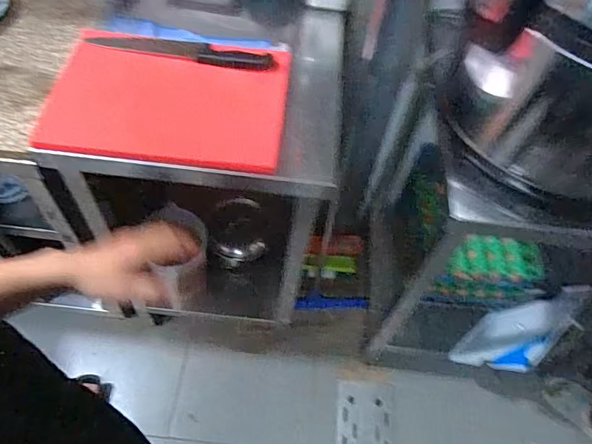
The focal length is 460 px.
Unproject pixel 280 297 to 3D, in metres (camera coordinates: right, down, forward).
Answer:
(-0.043, 0.214, 1.310)

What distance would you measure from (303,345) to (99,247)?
105.1 centimetres

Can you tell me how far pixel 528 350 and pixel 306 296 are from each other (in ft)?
2.15

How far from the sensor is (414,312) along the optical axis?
1429 mm

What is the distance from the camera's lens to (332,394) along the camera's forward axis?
1.41m

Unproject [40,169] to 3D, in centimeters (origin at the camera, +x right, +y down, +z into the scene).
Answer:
(-42.0, -8.6, 74.6)

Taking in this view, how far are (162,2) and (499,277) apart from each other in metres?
1.08

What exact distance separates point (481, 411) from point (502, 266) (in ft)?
1.57

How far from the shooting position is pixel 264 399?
55.27 inches

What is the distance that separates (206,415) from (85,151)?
3.110 ft

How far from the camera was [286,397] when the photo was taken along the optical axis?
140.3cm

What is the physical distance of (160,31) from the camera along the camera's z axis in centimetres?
85.0

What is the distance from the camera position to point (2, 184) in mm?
1038

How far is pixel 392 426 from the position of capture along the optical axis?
137.4 cm

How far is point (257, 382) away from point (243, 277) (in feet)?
1.18

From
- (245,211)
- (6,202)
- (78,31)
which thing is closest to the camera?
(78,31)

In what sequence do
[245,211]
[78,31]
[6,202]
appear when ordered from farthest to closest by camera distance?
[245,211]
[6,202]
[78,31]

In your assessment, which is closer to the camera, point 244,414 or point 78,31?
point 78,31

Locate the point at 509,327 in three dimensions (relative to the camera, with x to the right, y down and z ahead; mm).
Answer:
(580, 287, 1270)

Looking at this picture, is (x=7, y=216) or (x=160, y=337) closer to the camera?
(x=7, y=216)

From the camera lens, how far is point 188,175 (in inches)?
28.74

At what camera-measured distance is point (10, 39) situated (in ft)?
2.77

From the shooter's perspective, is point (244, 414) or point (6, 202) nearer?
point (6, 202)
